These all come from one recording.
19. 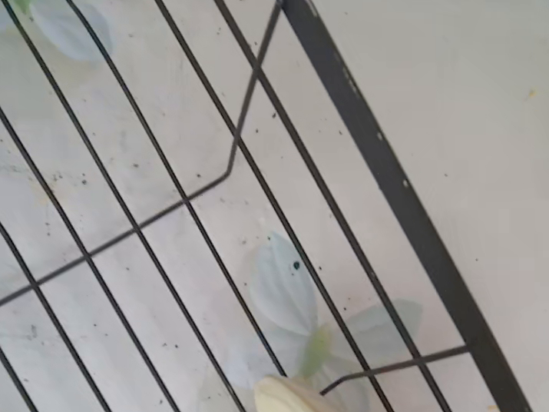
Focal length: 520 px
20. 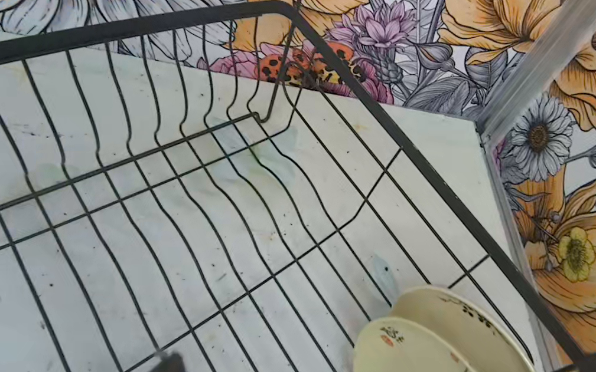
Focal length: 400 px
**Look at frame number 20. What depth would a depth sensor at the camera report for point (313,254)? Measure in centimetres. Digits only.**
44.0

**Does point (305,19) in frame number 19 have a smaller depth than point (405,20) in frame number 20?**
yep

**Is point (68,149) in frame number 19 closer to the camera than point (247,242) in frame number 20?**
yep

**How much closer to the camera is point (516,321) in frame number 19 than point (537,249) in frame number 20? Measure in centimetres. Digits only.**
21.0

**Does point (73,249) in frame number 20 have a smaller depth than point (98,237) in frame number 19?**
nope

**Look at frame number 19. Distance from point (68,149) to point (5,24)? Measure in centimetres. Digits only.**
6.7

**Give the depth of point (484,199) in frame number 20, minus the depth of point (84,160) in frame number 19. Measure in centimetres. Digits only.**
22.2

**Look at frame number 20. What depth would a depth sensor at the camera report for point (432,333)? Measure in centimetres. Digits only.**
28.8

